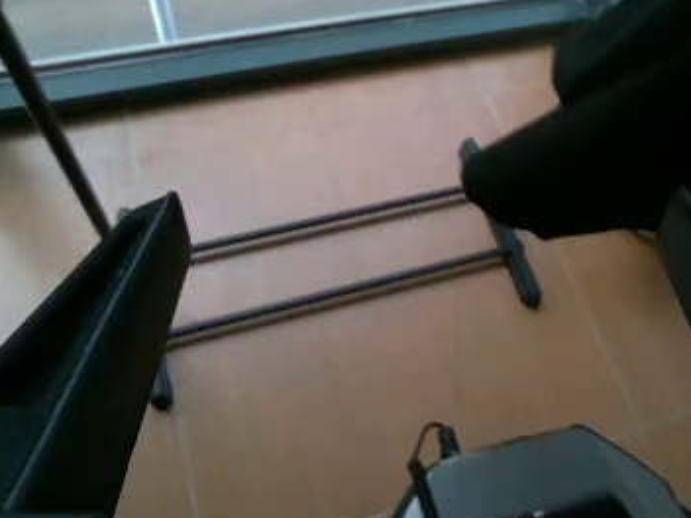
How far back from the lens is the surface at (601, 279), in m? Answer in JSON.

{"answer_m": 1.356}

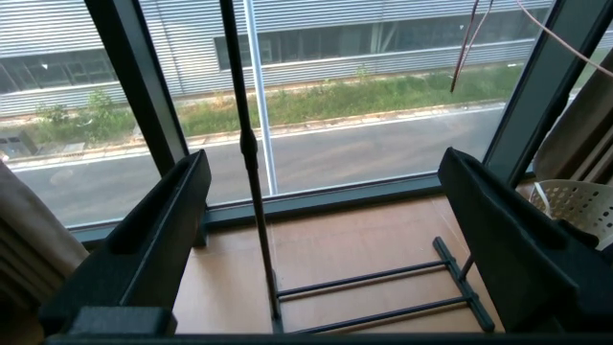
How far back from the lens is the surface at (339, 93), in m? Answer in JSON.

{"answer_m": 1.202}

